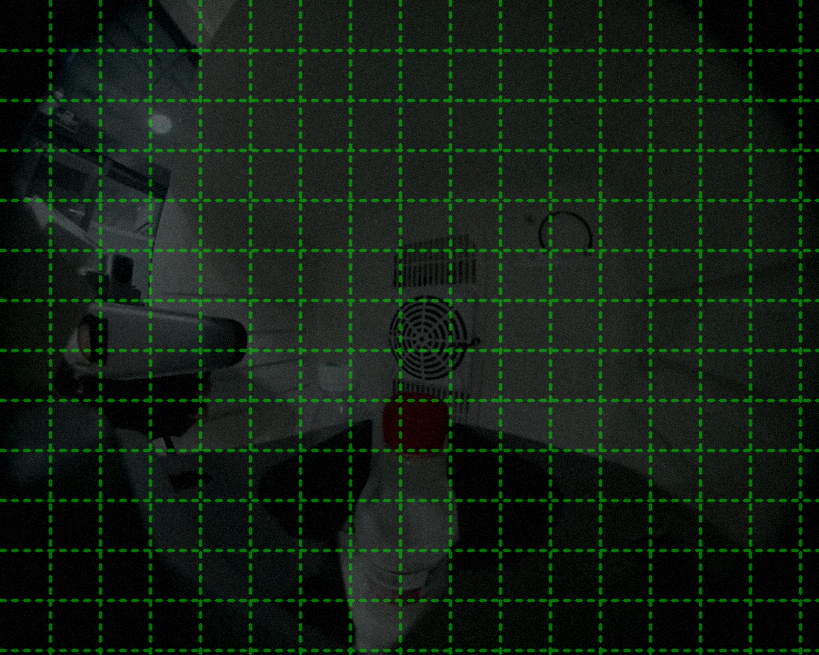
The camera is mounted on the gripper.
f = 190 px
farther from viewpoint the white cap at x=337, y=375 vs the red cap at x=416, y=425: The white cap
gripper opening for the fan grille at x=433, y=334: 79 mm
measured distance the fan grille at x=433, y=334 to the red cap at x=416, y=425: 105 mm
